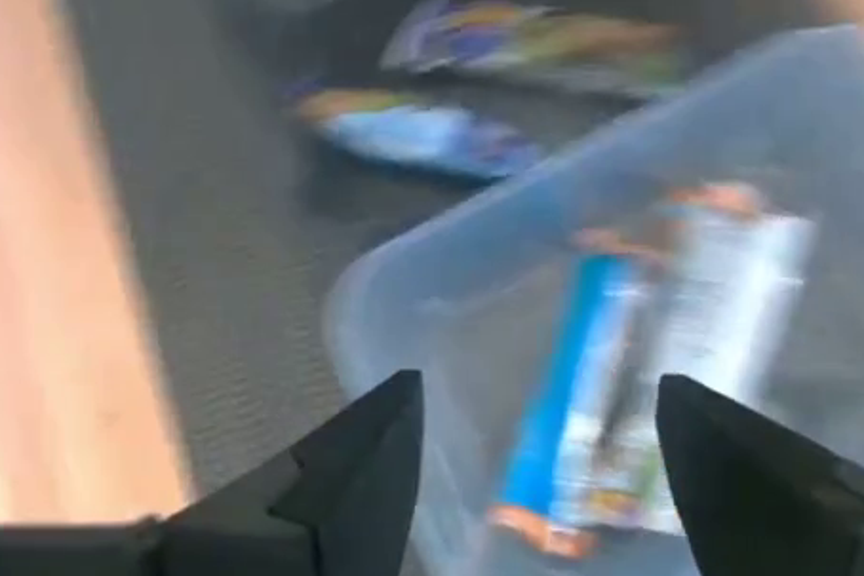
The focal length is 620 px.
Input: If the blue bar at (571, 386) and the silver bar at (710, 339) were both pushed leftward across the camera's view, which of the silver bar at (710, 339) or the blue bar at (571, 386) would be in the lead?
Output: the blue bar
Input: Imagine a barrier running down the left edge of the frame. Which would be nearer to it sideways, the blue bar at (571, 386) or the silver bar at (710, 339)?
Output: the blue bar
